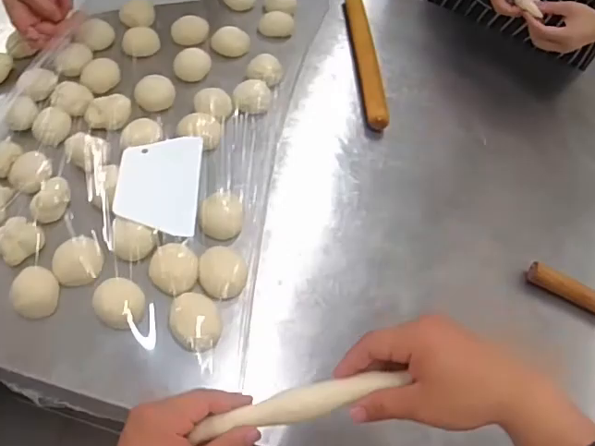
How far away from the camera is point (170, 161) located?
2.019 ft

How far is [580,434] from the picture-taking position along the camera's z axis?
32.2 cm

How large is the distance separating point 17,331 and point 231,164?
0.972 feet

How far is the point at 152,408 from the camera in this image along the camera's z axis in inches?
13.65

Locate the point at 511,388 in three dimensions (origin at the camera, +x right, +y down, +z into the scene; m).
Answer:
(0.137, 0.100, 0.331)

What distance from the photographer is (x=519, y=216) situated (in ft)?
2.409

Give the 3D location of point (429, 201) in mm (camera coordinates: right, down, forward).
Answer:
(163, -30, 694)

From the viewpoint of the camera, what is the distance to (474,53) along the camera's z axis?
0.886 m

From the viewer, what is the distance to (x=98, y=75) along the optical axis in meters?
0.683

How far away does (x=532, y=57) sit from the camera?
93.6 centimetres

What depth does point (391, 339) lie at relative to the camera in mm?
367

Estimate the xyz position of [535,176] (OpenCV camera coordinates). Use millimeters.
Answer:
(349, -80, 789)

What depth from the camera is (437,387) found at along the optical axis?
0.347m
